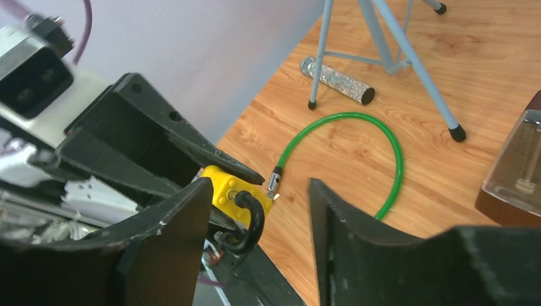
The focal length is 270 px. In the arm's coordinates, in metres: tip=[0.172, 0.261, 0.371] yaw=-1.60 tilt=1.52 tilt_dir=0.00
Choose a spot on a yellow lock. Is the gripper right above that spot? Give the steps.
Yellow lock: at (228, 185)
Where the gripper would land: (404, 288)
Error right in the image ≈ -0.029 m
Error up in the image ≈ 0.013 m
Image right, in the arm's axes = (cos(yaw), sin(yaw)) = (cos(-1.60), sin(-1.60)) = (-0.029, -1.000)
Image up, in the arm's axes = (-sin(yaw), cos(yaw)) = (1.000, -0.029)
Move = error right × image right + error up × image up = -0.029 × (-0.029, -1.000) + 0.013 × (1.000, -0.029) = (0.014, 0.029) m
Target = tip + move = (0.172, 0.261) + (0.014, 0.029) = (0.186, 0.290) m
Length of the move = √(0.014² + 0.029²) = 0.032 m
Lined up (within 0.02 m)? 0.032 ≥ 0.02, so no
